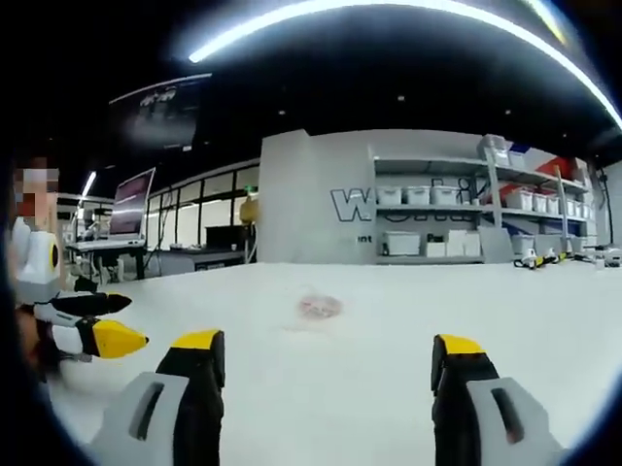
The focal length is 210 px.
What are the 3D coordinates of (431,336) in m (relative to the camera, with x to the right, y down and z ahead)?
(0.148, 0.130, 0.233)

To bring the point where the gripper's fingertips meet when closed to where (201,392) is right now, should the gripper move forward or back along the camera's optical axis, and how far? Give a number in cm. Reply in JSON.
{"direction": "back", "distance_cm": 7.7}

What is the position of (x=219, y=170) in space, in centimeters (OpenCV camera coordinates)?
(-228.6, -157.5, 389.6)

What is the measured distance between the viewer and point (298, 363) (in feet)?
0.629

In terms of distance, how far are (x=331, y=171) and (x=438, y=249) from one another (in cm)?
181.0

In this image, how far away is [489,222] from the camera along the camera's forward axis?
7.193ft

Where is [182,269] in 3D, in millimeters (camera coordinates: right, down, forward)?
(-1638, 318, 1962)

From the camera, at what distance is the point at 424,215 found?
257.0 cm

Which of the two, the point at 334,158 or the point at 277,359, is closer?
the point at 277,359

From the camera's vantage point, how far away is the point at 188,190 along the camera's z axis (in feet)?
13.500

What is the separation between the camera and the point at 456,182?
2.474 meters

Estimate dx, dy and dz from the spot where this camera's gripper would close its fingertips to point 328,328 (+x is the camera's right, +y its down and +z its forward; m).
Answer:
(-0.003, 0.075, 0.161)

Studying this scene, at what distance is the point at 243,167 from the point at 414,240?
3.478 m

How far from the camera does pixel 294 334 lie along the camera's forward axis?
26.7cm

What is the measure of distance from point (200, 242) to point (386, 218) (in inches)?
150.34

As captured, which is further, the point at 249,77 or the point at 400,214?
the point at 400,214

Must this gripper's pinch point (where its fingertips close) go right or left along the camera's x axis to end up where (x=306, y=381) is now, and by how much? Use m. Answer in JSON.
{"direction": "left", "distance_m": 0.027}

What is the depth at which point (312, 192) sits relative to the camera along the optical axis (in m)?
2.840

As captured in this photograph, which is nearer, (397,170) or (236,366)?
(236,366)

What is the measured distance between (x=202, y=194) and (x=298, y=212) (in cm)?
275.4

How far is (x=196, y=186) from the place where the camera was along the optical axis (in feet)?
13.320

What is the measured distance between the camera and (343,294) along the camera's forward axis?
1.619 ft

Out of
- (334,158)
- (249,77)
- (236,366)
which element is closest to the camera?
(236,366)

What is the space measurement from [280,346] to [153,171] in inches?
26.28

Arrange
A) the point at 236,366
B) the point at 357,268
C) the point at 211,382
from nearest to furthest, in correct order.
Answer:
the point at 211,382, the point at 236,366, the point at 357,268

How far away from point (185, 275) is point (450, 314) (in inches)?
33.70

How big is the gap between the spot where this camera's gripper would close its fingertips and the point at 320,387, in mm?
79
